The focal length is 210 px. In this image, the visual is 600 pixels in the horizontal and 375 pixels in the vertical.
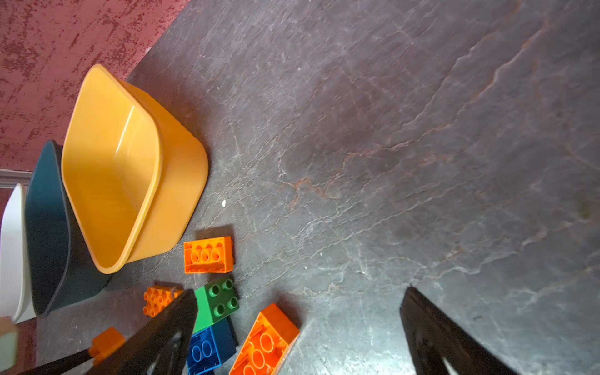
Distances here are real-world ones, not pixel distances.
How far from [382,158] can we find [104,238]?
12.31 inches

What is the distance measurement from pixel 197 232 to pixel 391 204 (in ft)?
0.698

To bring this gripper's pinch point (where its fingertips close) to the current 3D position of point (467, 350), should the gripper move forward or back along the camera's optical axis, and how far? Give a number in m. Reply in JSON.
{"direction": "back", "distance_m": 0.034}

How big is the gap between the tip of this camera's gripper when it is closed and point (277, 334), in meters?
0.089

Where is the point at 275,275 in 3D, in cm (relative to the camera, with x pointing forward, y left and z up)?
(19.2, 1.9, -8.0)

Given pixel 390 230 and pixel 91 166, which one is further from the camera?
pixel 91 166

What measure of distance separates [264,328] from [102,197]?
29.3 centimetres

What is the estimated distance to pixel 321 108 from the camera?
0.601 ft

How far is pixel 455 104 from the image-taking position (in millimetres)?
136

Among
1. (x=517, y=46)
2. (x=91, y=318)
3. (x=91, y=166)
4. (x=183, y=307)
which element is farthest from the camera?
(x=91, y=318)

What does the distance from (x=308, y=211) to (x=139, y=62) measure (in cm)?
39.0

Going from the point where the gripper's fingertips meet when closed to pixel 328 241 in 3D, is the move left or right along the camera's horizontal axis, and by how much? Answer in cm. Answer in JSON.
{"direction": "right", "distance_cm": 2.7}

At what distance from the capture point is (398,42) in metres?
0.157

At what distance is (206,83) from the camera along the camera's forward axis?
0.263 m

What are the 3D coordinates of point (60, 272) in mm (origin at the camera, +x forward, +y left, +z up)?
(352, 395, -143)

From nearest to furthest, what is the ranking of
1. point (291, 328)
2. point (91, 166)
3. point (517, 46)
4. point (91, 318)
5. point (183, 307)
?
1. point (183, 307)
2. point (517, 46)
3. point (291, 328)
4. point (91, 166)
5. point (91, 318)

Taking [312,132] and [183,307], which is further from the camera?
[312,132]

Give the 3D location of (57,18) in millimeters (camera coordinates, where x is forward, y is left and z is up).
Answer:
(299, 341, 218)

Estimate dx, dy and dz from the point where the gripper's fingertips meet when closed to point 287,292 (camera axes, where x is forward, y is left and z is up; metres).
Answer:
(0.090, 0.007, -0.040)

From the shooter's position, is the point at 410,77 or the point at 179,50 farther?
the point at 179,50

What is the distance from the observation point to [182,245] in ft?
0.852

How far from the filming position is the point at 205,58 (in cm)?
26.8

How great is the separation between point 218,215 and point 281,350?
135 millimetres

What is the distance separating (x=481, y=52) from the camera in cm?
13.2

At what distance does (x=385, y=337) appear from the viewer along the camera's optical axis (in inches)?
5.70

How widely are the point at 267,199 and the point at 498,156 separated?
169mm

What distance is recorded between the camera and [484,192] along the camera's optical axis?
0.414ft
